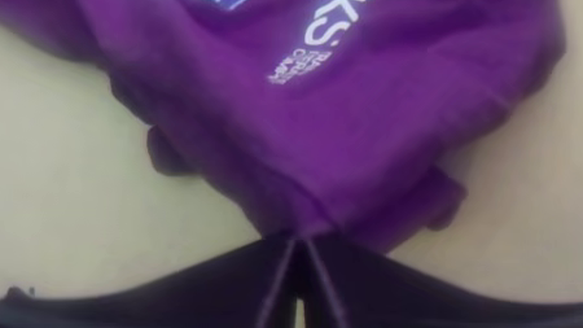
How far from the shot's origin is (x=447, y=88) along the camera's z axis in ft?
0.643

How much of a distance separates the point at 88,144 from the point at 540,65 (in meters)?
0.299

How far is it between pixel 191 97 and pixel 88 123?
132 mm

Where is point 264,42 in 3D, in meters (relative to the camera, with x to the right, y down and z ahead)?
(-0.016, -0.073, 0.261)

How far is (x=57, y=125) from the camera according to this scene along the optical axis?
310 mm

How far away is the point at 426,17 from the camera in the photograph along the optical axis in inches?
9.10

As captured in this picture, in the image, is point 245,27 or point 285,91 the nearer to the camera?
point 285,91

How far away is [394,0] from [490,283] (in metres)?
0.169

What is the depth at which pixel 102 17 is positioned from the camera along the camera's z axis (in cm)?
23.6

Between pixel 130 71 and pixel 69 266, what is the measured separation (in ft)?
0.547

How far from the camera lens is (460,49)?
8.53 inches

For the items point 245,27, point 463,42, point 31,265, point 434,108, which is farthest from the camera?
point 31,265

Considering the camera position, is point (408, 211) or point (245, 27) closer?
point (408, 211)

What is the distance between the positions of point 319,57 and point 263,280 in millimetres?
195

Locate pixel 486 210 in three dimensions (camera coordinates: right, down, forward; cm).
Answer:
(10.6, 2.7, 22.6)

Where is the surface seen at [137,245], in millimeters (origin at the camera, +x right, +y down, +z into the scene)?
(-102, 56, 282)

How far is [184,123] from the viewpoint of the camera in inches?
8.62

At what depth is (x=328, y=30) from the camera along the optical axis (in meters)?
0.248

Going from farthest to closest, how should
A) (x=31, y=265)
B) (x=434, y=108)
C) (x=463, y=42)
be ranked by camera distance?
(x=31, y=265) → (x=463, y=42) → (x=434, y=108)

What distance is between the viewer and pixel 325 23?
250 millimetres

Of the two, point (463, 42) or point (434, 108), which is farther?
point (463, 42)

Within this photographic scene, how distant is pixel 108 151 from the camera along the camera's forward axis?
0.294 m

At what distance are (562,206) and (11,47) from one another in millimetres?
441
